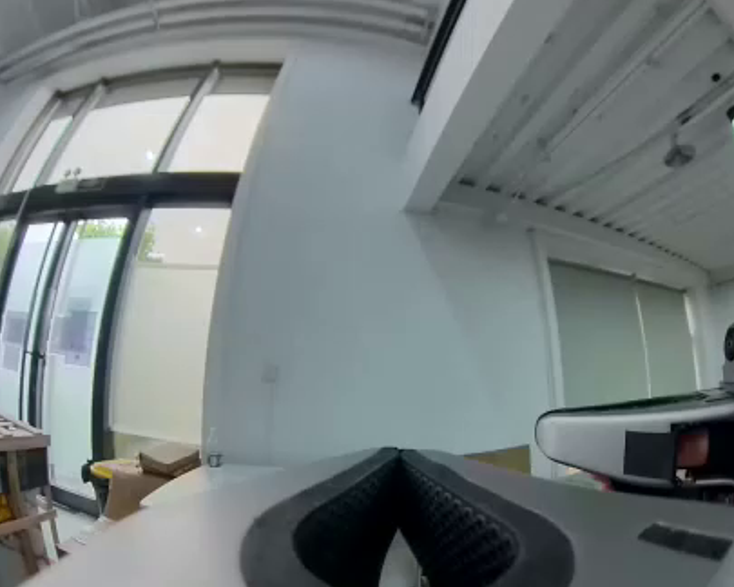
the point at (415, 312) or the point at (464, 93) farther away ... the point at (415, 312)
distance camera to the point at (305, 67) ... 2.24m
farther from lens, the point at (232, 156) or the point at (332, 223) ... the point at (232, 156)
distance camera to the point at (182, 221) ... 1.96m
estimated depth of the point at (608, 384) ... 1.98m
